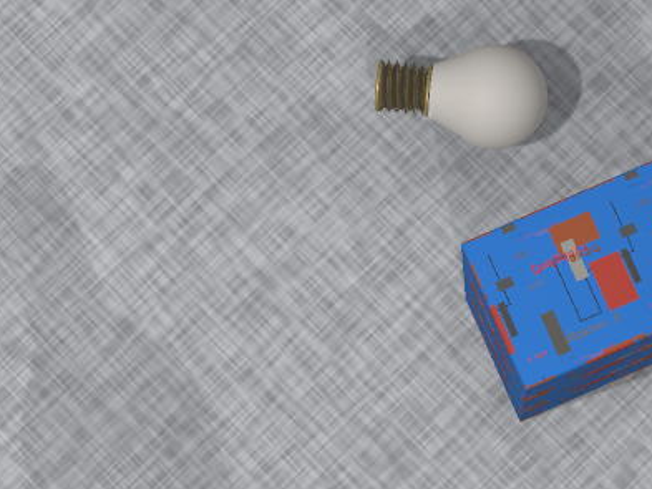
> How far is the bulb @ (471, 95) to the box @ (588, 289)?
About 0.161 meters.
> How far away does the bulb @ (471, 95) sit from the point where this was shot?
About 0.921 meters.
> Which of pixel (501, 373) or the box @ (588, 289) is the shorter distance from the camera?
The box @ (588, 289).
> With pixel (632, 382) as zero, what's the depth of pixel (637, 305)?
About -0.151 meters.
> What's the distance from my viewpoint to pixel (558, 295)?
About 0.791 meters.
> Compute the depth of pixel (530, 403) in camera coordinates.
About 0.858 meters.
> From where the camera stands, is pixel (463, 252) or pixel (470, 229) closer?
Pixel (463, 252).
